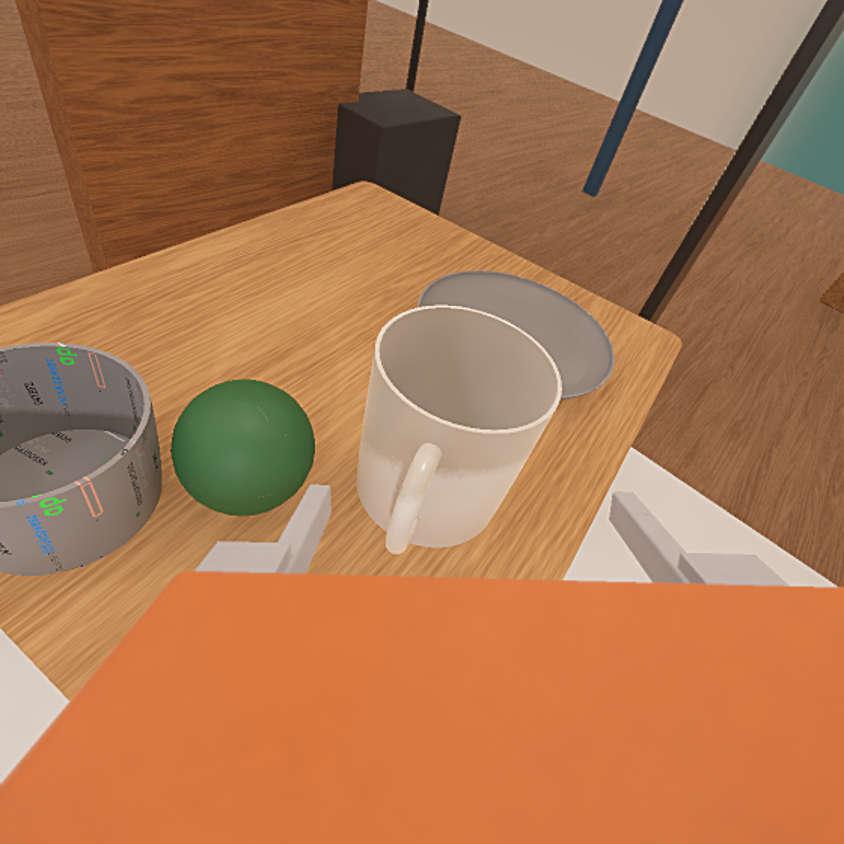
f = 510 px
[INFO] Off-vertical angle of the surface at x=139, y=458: 1 deg
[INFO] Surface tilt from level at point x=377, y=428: 89 deg
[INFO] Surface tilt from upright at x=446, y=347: 0 deg
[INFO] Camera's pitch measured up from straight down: 45 deg
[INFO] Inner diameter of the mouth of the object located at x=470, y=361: 8.4 centimetres
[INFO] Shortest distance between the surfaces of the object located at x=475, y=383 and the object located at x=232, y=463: 2.4 centimetres
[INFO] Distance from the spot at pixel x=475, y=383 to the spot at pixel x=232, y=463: 14.1 centimetres
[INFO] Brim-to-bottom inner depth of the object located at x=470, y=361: 9.1 centimetres
